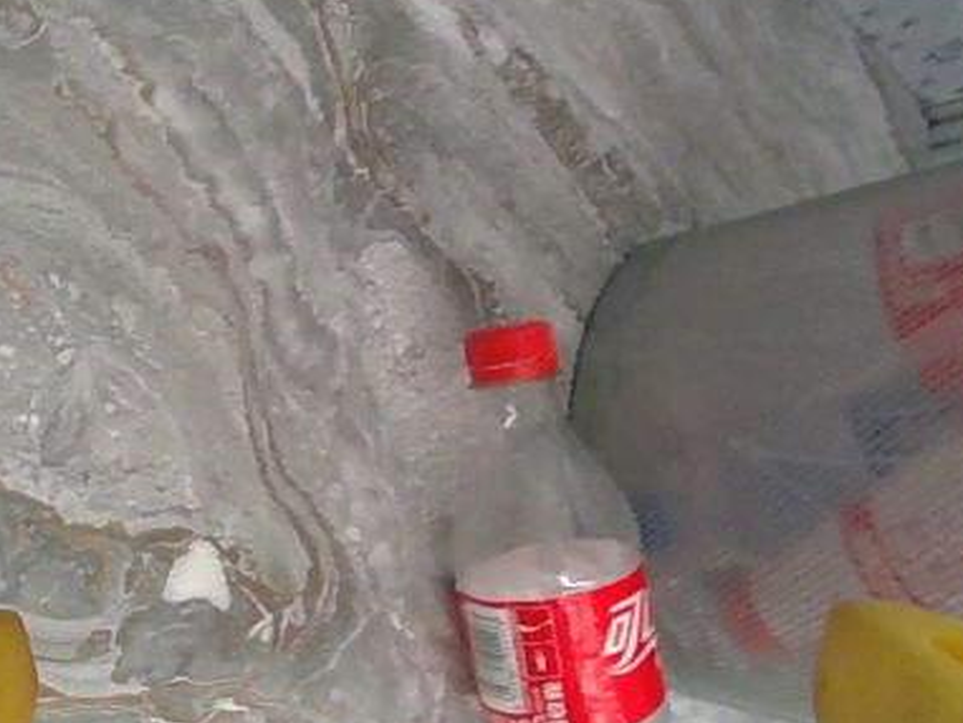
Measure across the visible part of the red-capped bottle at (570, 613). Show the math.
Physical span ≈ 5.8 cm
Edges: (466, 633), (648, 599)
Span in pixels = √((648 − 466)² + (633 − 599)²) = 185 px
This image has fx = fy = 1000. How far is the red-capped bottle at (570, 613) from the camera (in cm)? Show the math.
Depth = focal length × physical span ÷ span in pixels = 1000 × 5.8 ÷ 185 = 31.4 cm
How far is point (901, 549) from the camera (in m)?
0.306
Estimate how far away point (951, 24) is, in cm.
71.9
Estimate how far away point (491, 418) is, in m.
0.331
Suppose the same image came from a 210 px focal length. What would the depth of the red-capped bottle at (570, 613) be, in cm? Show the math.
Depth = focal length × physical span ÷ span in pixels = 210 × 5.8 ÷ 185 = 6.6 cm
